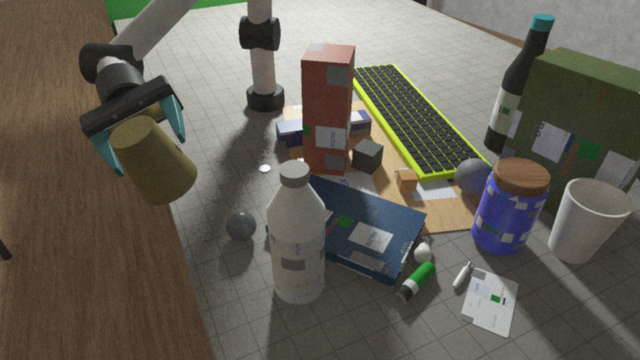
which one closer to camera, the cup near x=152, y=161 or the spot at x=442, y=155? the cup near x=152, y=161
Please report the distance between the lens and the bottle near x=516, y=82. 0.666 metres
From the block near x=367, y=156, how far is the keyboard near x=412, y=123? 0.168 metres
